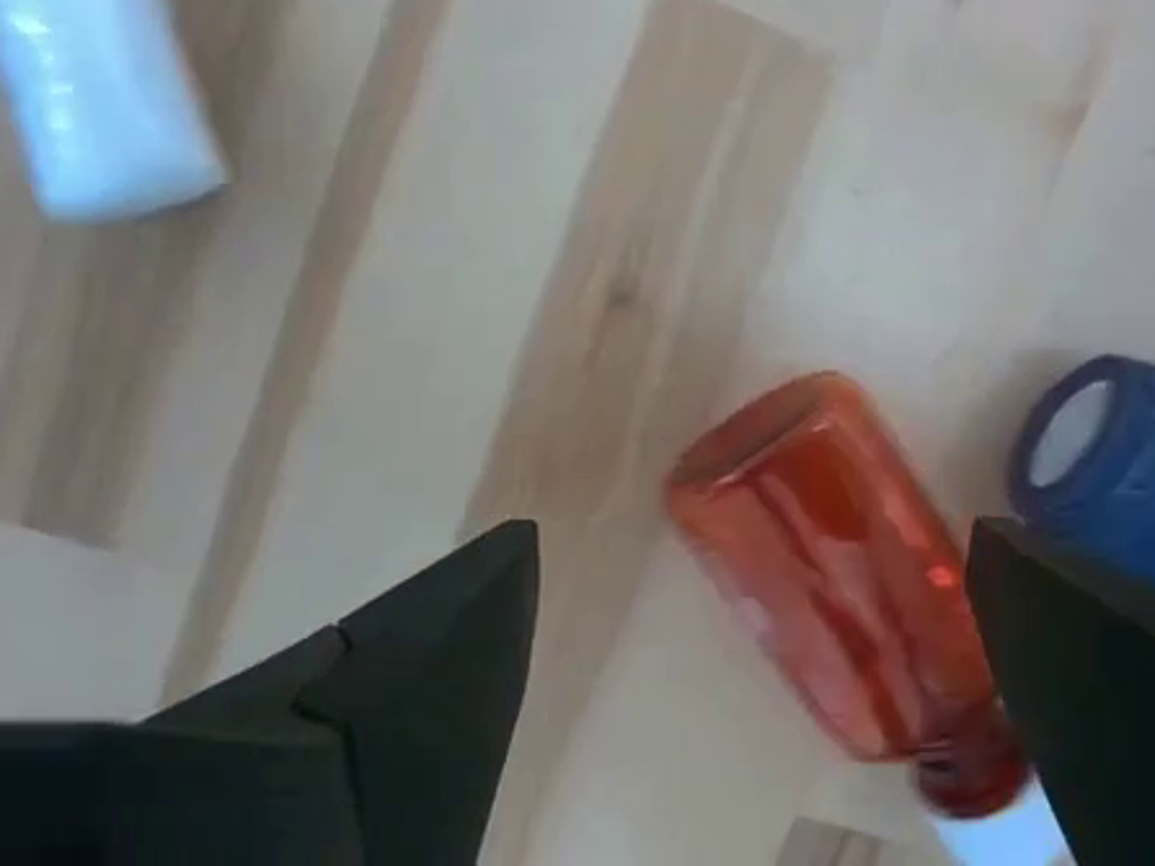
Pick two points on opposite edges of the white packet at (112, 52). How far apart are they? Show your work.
Real size ≈ 2.6 cm
Opposite edges: (5, 91), (173, 31)
Size in pixels = √((173 - 5)² + (91 - 31)²) = 178 px
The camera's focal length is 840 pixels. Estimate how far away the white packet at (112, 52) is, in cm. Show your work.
Distance from the camera = focal length · real size / size in pixels = 840 · 2.6 / 178 = 12.3 cm
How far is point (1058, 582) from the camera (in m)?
0.084
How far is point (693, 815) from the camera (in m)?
0.179
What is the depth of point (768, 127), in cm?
16.1
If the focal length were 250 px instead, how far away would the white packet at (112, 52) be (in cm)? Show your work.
Distance from the camera = focal length · real size / size in pixels = 250 · 2.6 / 178 = 3.7 cm
